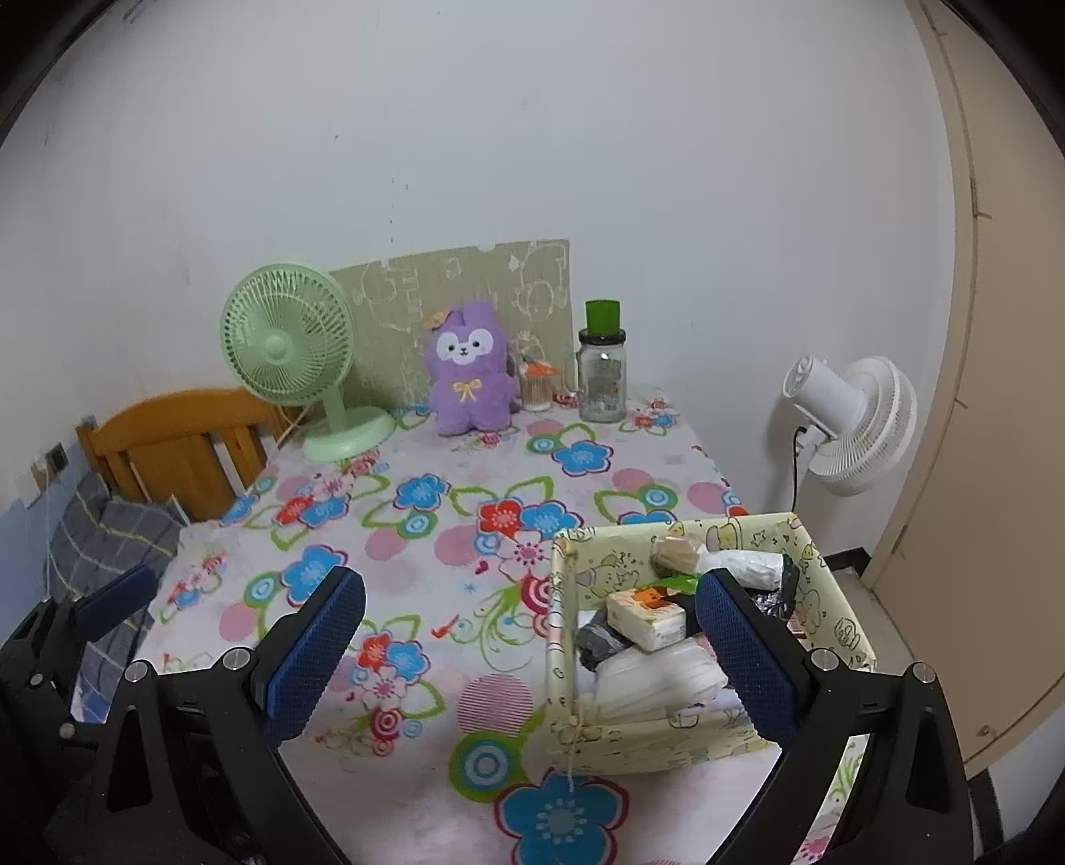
Prompt: If a wiper moved rightward across the whole photo, which would it pass later, the green desk fan located at column 286, row 317 or the purple plush toy?
A. the green desk fan
B. the purple plush toy
Response: B

Prompt: In Hebrew reading order, which of the green lid or the green desk fan located at column 286, row 317 would be read last?
A. the green lid
B. the green desk fan
Response: B

Prompt: If the camera photo were rotated 180 degrees, which side of the green lid would the white fan located at column 863, row 410 appear on: right or left?
A. left
B. right
Response: A

Prompt: If a robot misplaced the white fan located at column 863, row 410 onto the purple plush toy's location, which direction in the image fixes it, left or right?
A. right
B. left
Response: A

